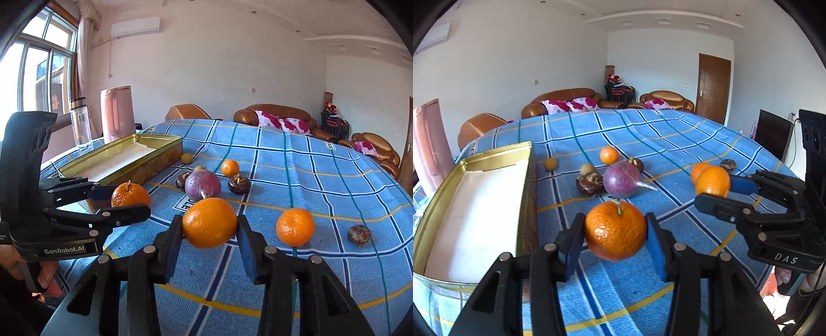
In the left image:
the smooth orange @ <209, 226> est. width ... 3.8 cm
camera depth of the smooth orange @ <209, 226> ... 9.8 cm
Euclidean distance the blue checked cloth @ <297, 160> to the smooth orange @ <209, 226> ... 36.1 cm
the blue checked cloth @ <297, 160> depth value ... 36.6 cm
